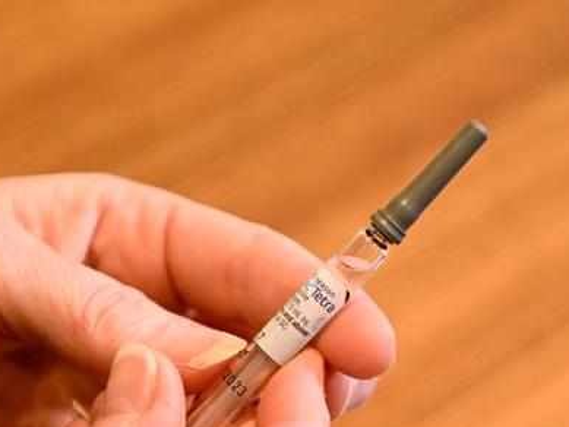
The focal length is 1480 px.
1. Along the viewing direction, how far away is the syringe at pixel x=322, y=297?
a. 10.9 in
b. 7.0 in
a. 10.9 in
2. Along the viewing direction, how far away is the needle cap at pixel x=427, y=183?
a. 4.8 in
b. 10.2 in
b. 10.2 in
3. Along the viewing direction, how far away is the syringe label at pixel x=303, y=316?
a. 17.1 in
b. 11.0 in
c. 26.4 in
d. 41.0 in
b. 11.0 in
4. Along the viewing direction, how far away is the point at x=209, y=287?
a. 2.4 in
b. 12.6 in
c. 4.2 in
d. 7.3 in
b. 12.6 in
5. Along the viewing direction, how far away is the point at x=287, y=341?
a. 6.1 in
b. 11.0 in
b. 11.0 in
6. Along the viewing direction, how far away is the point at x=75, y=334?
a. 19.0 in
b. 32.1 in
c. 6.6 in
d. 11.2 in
d. 11.2 in
